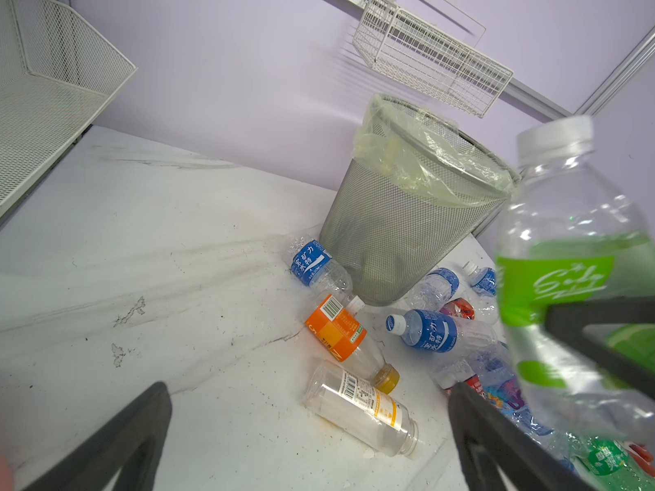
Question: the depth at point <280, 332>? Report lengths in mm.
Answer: ~415mm

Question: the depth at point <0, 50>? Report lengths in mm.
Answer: ~299mm

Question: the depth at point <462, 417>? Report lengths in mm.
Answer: ~92mm

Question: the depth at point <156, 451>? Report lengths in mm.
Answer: ~85mm

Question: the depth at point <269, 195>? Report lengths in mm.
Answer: ~640mm

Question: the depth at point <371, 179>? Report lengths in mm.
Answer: ~417mm

